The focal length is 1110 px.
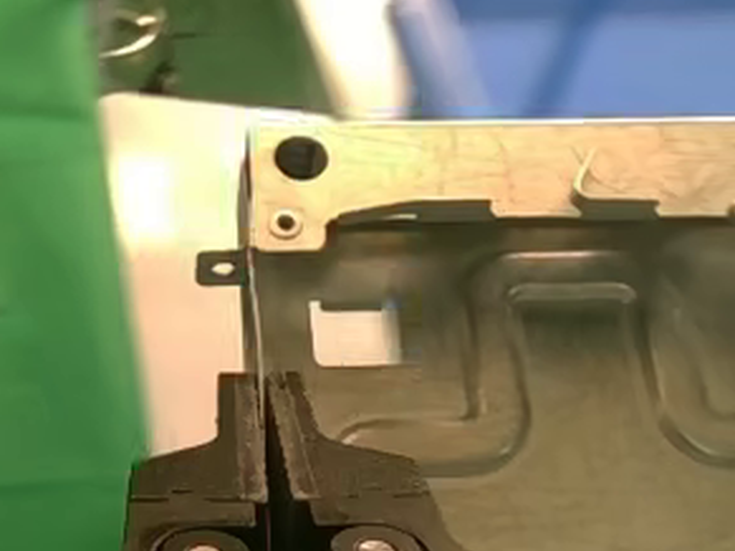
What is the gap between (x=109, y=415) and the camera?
0.622m

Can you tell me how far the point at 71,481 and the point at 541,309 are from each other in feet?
1.466

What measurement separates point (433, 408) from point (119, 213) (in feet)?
1.903

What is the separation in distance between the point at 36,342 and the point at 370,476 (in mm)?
537

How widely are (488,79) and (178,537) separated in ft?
0.865

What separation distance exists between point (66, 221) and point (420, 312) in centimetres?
54.6

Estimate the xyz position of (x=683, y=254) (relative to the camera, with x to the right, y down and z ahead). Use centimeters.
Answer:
(5.4, -0.3, 20.3)

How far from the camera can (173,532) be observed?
0.389 feet

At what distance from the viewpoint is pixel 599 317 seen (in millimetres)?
200

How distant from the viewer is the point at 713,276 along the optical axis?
8.04 inches

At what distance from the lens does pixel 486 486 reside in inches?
7.12

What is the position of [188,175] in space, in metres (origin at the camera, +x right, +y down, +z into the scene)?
(-0.129, -0.070, 0.782)

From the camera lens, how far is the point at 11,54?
0.765 meters

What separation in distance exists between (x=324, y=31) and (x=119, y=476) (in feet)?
1.006

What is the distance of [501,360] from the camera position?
0.192m

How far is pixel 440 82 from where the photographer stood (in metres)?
0.320

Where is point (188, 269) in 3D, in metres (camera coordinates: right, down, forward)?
(-0.120, -0.004, 0.728)

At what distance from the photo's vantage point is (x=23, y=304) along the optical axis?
64.2 cm

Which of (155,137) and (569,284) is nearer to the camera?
(569,284)
